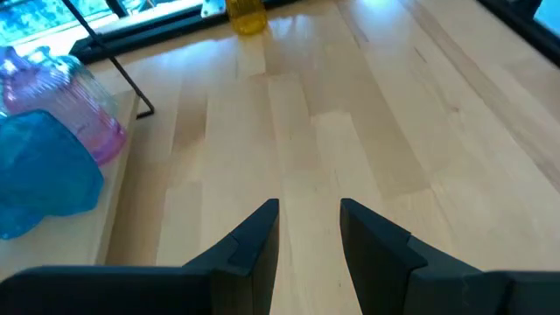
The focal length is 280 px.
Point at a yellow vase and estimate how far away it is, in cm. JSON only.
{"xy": [251, 22], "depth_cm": 49.4}
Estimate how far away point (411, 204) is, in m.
0.263
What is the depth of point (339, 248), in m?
0.254
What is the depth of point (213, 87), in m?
0.433
